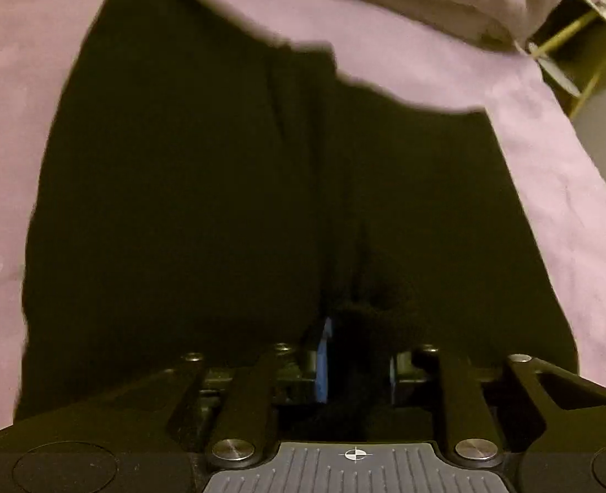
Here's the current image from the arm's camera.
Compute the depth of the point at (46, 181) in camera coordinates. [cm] 15.1 cm.
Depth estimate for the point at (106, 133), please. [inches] 6.5 in.
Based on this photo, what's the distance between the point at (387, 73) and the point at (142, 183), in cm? 24.1 cm.
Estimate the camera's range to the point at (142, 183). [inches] 6.2 in.
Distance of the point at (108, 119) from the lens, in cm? 17.2 cm.
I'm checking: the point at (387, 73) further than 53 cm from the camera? No.
